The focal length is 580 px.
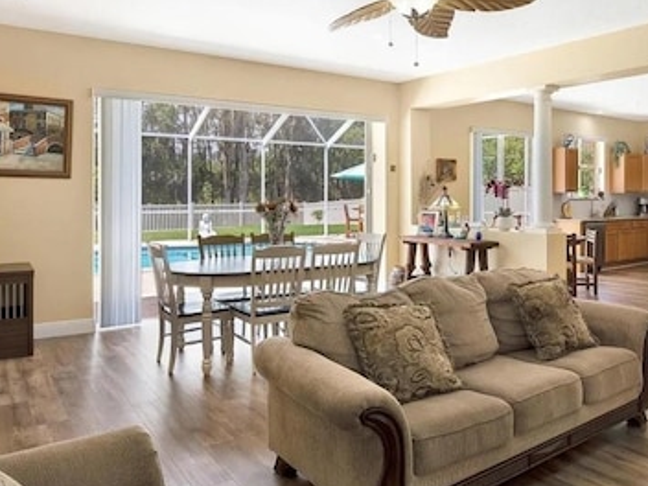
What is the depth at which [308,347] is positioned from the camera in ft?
8.89

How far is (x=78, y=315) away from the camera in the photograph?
5838 millimetres

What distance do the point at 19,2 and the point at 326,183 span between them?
5502mm

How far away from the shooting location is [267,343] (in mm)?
2826

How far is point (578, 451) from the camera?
3102 millimetres

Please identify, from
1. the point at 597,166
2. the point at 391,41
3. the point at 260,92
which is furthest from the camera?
the point at 597,166

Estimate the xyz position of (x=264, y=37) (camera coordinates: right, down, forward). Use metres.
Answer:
(-0.56, -1.98, 5.53)

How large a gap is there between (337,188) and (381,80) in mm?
2483

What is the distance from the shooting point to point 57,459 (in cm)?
169

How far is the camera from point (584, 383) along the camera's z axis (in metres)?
2.96

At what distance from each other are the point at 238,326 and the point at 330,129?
413cm

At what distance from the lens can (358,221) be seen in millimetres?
8971

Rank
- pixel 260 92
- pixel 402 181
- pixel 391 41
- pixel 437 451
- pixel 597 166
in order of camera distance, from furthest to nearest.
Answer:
1. pixel 597 166
2. pixel 402 181
3. pixel 260 92
4. pixel 391 41
5. pixel 437 451

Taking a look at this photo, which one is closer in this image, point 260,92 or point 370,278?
point 370,278

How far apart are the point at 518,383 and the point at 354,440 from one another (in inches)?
35.1

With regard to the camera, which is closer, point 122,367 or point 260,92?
point 122,367

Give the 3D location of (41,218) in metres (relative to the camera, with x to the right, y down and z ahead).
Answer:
(-2.57, -0.25, 5.57)

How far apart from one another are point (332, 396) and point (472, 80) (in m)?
5.35

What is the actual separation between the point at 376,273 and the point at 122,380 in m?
2.11

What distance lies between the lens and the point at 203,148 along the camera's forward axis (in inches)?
365

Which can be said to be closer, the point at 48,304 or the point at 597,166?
the point at 48,304

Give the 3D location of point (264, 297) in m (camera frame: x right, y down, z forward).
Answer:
(-0.43, 0.39, 4.43)

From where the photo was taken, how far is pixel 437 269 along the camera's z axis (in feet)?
24.4
